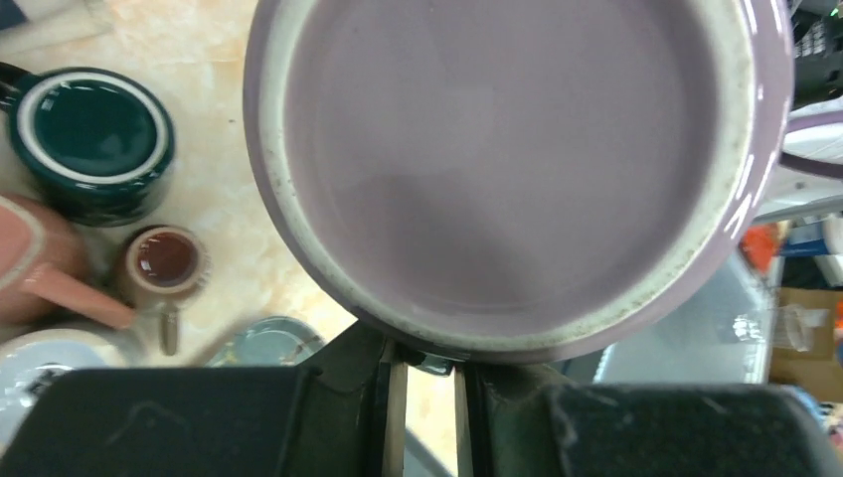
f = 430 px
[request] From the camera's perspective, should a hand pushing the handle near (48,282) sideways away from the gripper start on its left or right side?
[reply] Right
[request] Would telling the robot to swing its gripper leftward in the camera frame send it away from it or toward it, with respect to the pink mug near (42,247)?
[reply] Toward it
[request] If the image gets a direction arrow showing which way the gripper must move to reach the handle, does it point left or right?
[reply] Left
